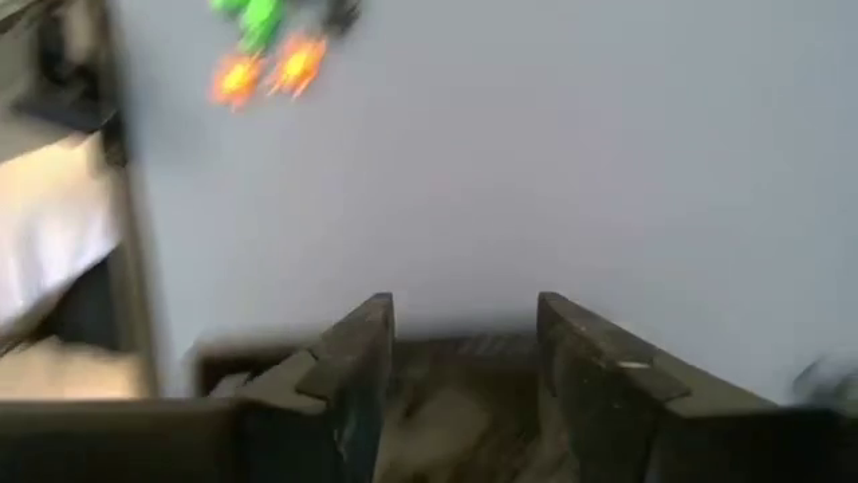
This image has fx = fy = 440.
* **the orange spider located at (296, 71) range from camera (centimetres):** 24.0
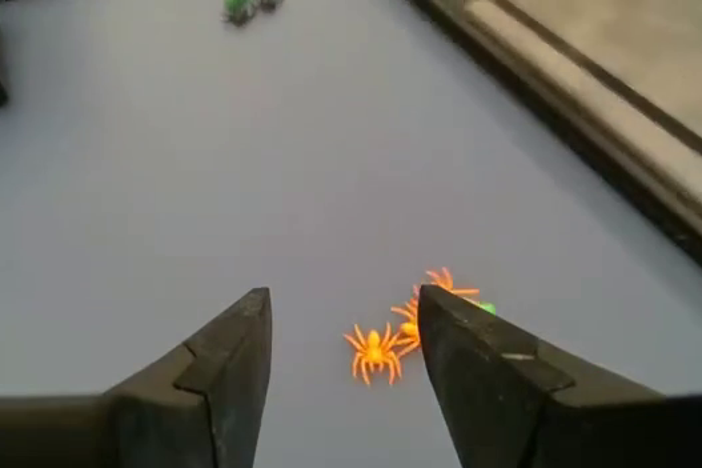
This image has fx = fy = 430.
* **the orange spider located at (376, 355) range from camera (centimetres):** 22.0
